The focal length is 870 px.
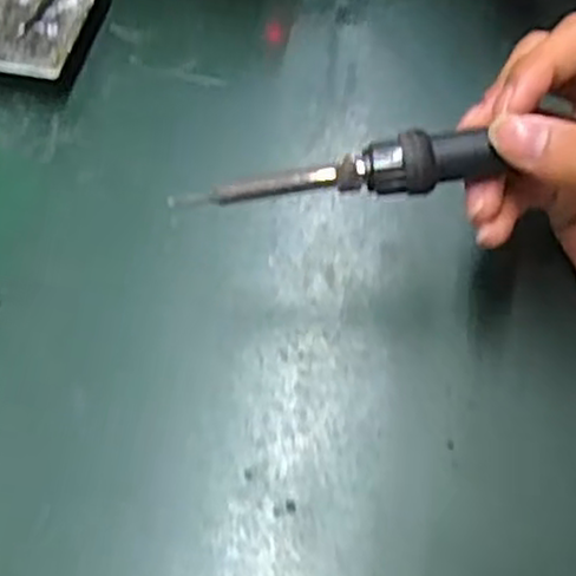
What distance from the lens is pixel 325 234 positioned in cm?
36.5

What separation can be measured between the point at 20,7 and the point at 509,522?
31.3cm

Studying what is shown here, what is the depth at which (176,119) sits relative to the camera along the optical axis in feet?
1.29

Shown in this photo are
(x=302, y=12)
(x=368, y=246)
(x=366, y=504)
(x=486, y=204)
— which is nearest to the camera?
(x=486, y=204)

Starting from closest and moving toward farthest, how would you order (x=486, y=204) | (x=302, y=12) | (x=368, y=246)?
1. (x=486, y=204)
2. (x=368, y=246)
3. (x=302, y=12)

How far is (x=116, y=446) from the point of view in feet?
1.11

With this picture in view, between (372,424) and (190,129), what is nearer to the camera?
(372,424)

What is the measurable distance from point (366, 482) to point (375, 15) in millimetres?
213

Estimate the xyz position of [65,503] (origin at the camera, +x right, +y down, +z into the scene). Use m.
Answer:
(-0.079, 0.074, 0.330)

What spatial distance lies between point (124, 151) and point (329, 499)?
0.566ft

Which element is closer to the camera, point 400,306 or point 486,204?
point 486,204

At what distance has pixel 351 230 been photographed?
365 millimetres

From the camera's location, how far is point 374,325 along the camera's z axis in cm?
35.0

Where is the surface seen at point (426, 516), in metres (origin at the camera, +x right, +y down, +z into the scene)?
(0.049, 0.077, 0.323)

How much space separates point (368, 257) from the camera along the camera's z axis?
0.36 metres

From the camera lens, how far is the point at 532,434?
33.0 cm

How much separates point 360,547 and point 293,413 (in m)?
0.05

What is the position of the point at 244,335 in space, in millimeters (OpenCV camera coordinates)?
(-17, 17, 352)

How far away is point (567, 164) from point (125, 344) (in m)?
0.18

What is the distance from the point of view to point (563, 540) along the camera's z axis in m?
0.32

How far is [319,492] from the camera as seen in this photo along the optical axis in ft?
1.07

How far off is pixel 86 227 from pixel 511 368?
7.22 inches

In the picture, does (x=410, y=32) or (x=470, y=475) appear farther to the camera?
(x=410, y=32)
